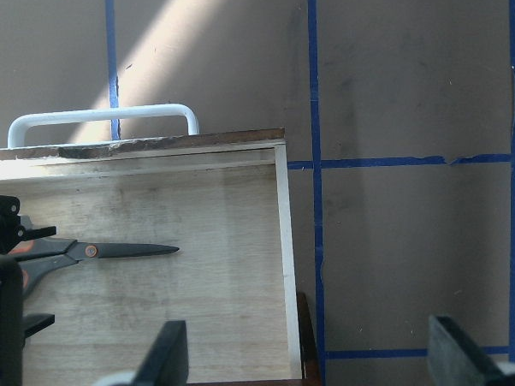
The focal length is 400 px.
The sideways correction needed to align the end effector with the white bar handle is 9.1 inches to the left.
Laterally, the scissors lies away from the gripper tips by 9.0 inches to the left.
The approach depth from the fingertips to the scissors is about 7.7 inches.
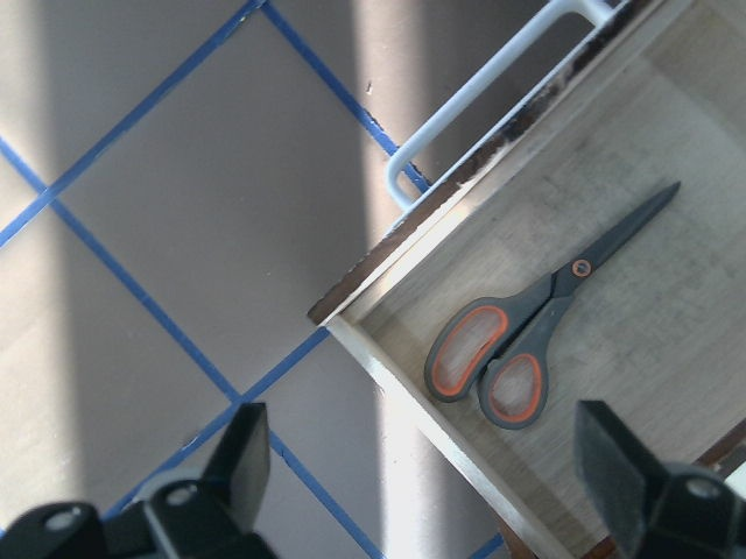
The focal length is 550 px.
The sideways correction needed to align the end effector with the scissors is 2.0 inches to the right.
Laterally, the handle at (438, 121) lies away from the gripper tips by 0.6 inches to the right.
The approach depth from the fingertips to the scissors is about 6.2 inches.
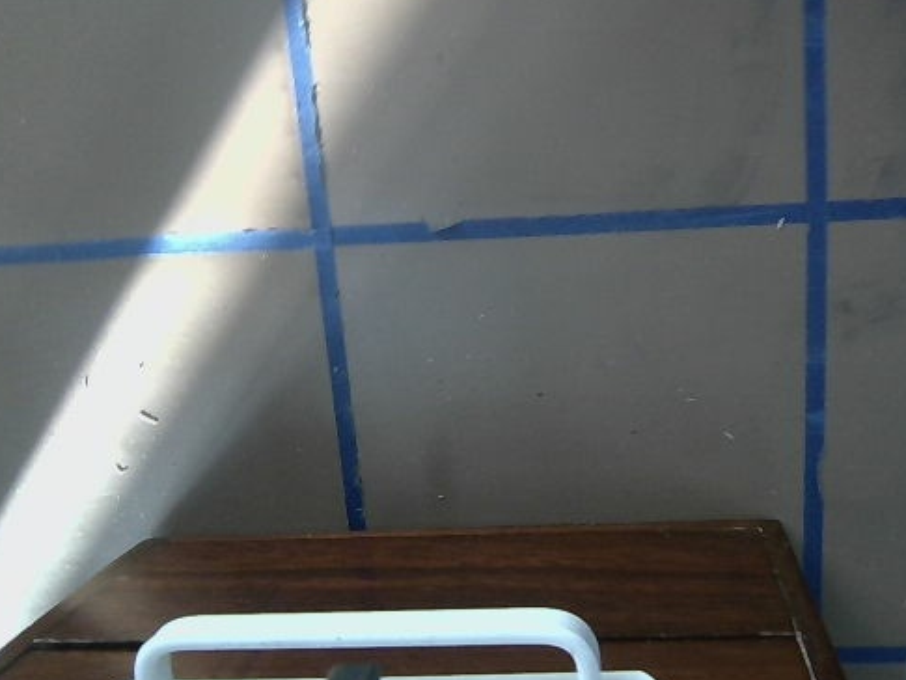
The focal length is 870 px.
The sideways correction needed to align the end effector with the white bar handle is 1.3 inches to the left.
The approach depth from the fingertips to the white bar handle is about 5.1 inches.
